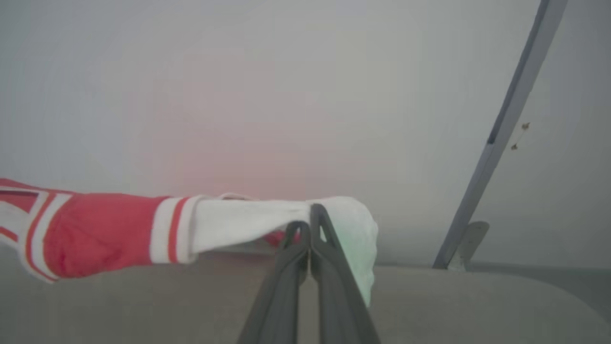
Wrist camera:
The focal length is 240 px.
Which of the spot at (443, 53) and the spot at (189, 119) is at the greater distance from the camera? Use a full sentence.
Between the spot at (443, 53) and the spot at (189, 119), the one lying at greater depth is the spot at (189, 119).
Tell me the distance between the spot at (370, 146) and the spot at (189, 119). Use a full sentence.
As the crow flies, the spot at (370, 146) to the spot at (189, 119) is 28.5 cm.
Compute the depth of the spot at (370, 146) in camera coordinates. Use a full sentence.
Measured from the camera, the spot at (370, 146) is 36.8 cm away.
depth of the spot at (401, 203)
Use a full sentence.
Along the camera's viewing axis, the spot at (401, 203) is 43.3 cm out.
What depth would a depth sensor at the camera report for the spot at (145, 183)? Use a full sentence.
The distance between the lens and the spot at (145, 183) is 46.5 cm.
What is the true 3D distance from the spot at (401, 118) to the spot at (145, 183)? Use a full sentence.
From the spot at (401, 118) to the spot at (145, 183) it is 48.3 cm.
